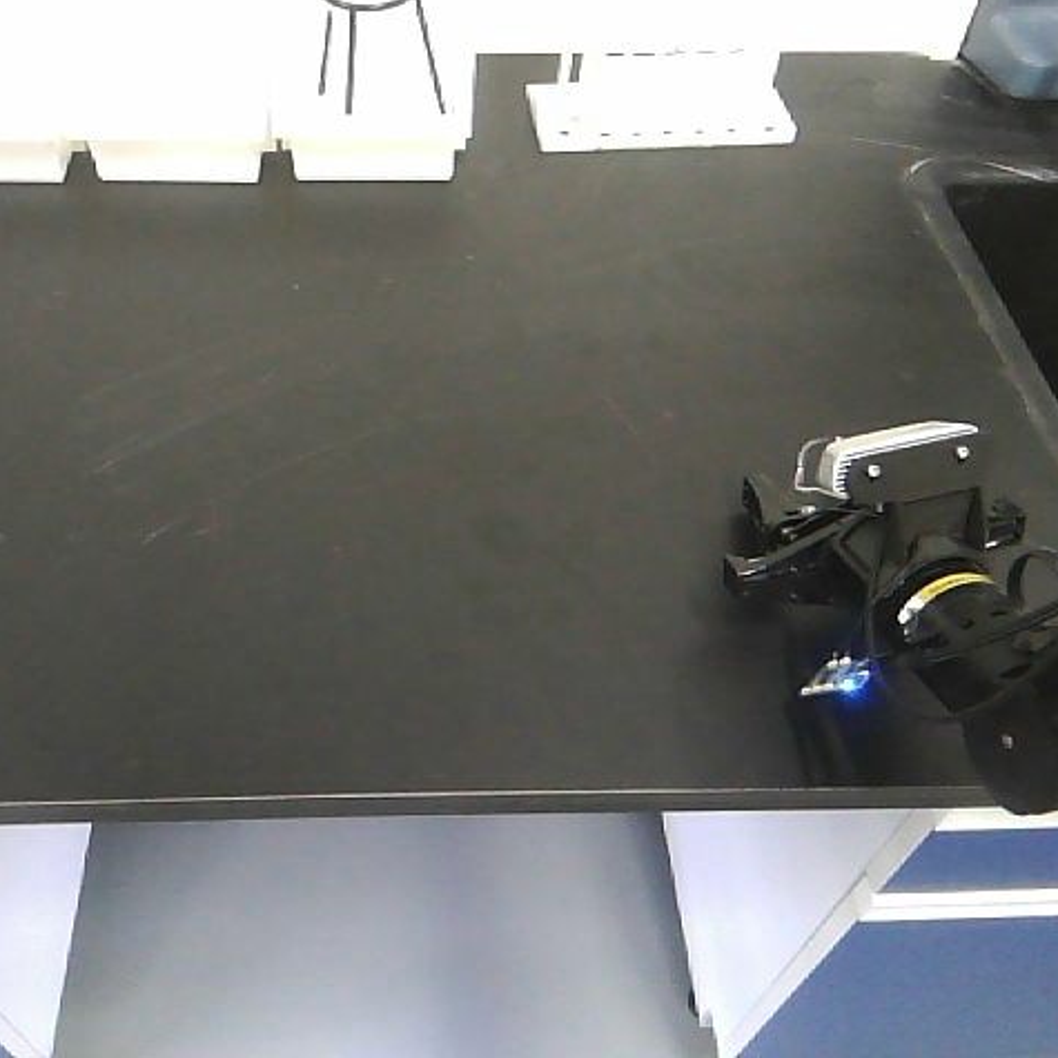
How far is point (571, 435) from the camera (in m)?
0.724
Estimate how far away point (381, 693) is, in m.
0.594
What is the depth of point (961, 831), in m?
0.663
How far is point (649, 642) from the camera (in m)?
0.612
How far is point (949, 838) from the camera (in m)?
0.676
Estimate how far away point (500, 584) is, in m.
0.643
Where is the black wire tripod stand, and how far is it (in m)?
(350, 34), 1.001 m
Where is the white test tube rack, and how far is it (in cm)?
(709, 96), 94.3 cm
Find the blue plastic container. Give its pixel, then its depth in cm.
(1030, 43), 96.5 cm
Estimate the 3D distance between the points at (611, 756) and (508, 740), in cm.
5.4
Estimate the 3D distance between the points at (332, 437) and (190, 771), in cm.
24.7
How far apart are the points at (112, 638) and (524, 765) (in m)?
0.241
